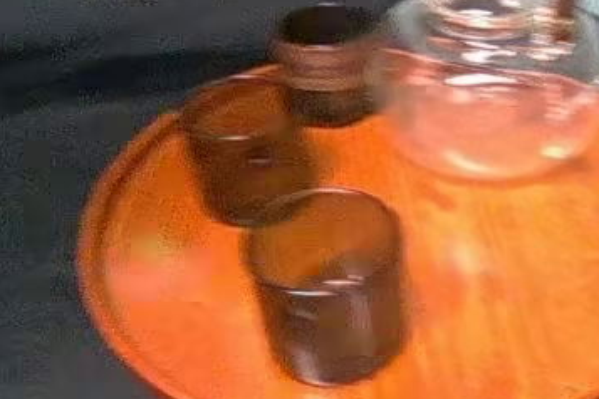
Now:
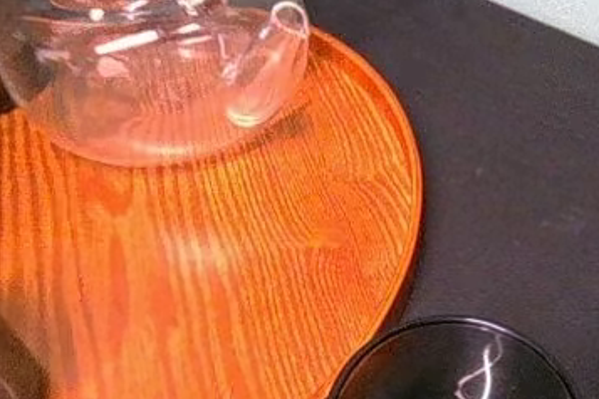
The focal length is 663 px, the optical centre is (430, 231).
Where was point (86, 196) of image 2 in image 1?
[422, 194]
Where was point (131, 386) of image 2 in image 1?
[471, 336]
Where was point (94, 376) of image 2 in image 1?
[442, 324]
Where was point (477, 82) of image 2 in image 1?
out of view
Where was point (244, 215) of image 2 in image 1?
[545, 227]
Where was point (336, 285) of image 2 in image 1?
out of view
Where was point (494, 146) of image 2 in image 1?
out of view
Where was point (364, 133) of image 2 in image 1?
out of view
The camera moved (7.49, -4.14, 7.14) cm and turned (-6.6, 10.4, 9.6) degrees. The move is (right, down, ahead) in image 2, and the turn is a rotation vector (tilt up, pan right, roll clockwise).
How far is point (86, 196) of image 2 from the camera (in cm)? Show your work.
In image 1: (422, 194)
Lens distortion: small
Corrected for the turn = (422, 194) rotated by (6.6, -10.4, -9.6) degrees = (287, 127)
Disparity in x = 287 − 86 = 201 px
Pixels from centre = 287 − 430 = -143 px
Depth = (focal length × move right − pixels from centre × move ahead) ÷ disparity = (663 × 7.49 − (-143) × 7.14) ÷ 201 = (4965.87 − (-1021.02)) ÷ 201 = 5986.89 ÷ 201 = 29.8 cm
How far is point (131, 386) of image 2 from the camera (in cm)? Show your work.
In image 1: (471, 336)
Lens distortion: small
Corrected for the turn = (471, 336) rotated by (6.6, -10.4, -9.6) degrees = (361, 261)
Disparity in x = 361 − 131 = 230 px
Pixels from centre = 361 − 430 = -69 px
Depth = (focal length × move right − pixels from centre × move ahead) ÷ disparity = (663 × 7.49 − (-69) × 7.14) ÷ 230 = (4965.87 − (-492.66)) ÷ 230 = 5458.53 ÷ 230 = 23.7 cm
